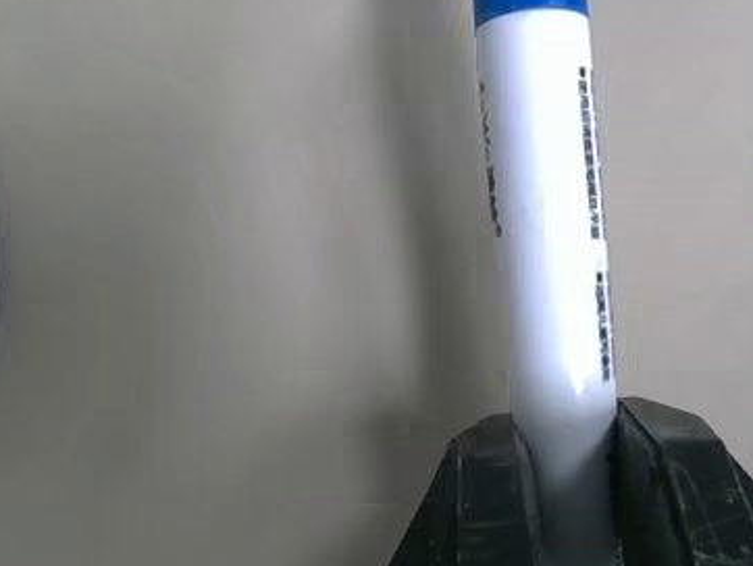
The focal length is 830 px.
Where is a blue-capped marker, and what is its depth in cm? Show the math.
Pixel: (533, 40)
Endpoints: (511, 324), (611, 316)
Apparent size = √((611 − 511)² + (324 − 316)²) = 100 px
Physical size ≈ 1.1 cm
Distance = focal length × physical size ÷ apparent size = 830 × 1.1 ÷ 100 = 9.1 cm
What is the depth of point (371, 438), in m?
0.117
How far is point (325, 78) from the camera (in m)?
0.119
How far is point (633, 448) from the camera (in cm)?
8.4
